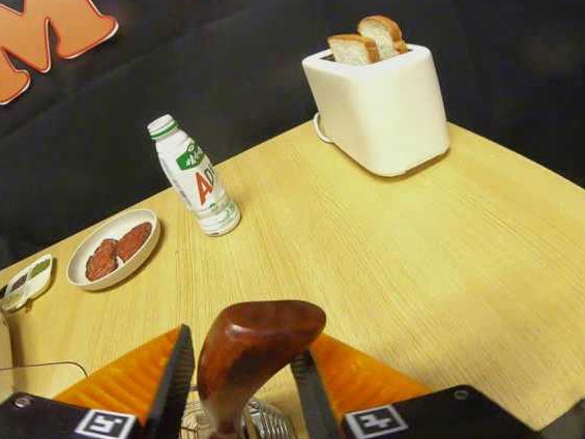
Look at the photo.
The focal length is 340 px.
The spot at column 249, row 263 — depth (mm)? Digits only.

391

Give an estimate of the distance between the spot at column 249, row 263 and the spot at column 474, row 349. Report lengths in mm. Digits only.

271

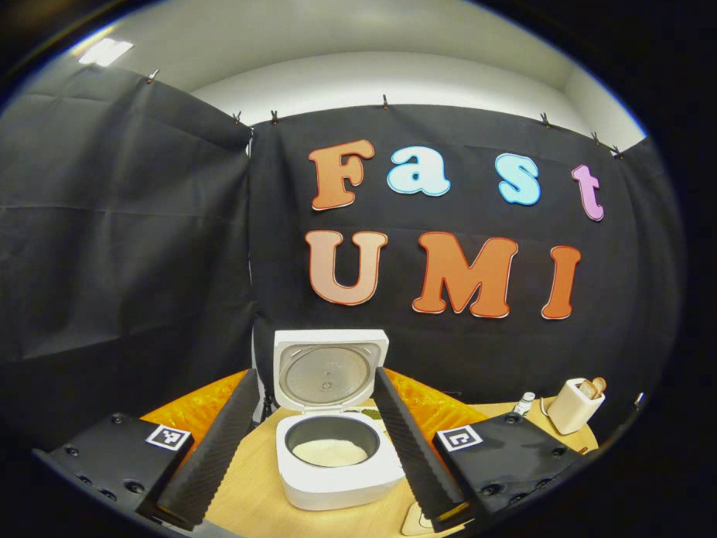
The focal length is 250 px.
The spot at column 227, row 313 — depth (mm)? Digits only.

870

Give an estimate of the distance between the spot at column 269, row 337 and the spot at column 227, row 313. Report lengths in mm. Digits only.

239

